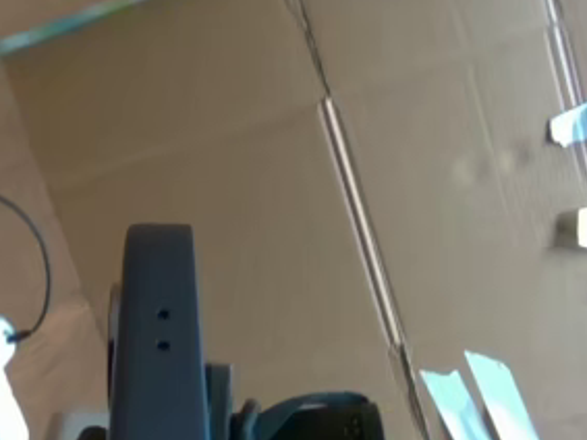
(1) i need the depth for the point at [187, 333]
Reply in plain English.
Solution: The distance between the lens and the point at [187, 333] is 9.3 cm.
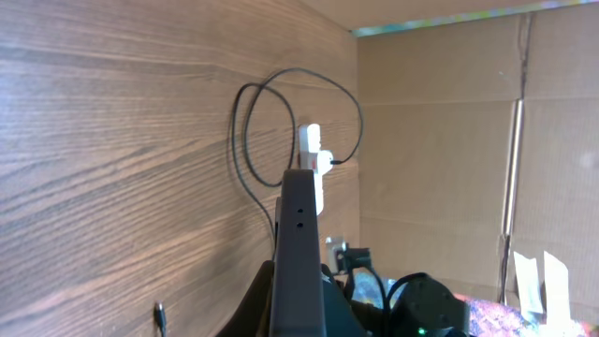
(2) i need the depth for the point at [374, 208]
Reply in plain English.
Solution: The distance between the lens and the point at [374, 208] is 102.4 cm.
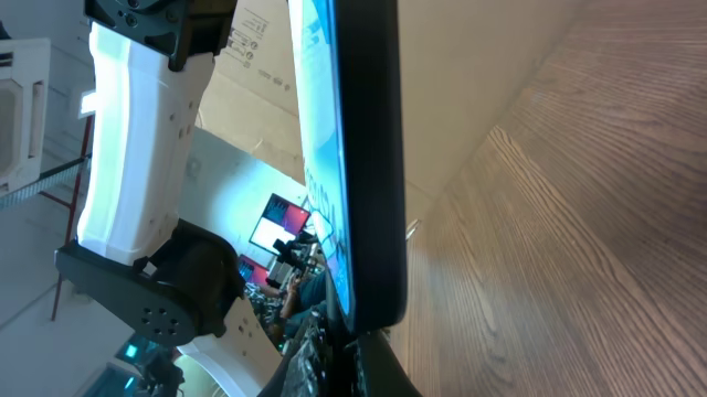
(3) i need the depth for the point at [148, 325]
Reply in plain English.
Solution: The distance between the lens and the point at [148, 325] is 29.8 cm.
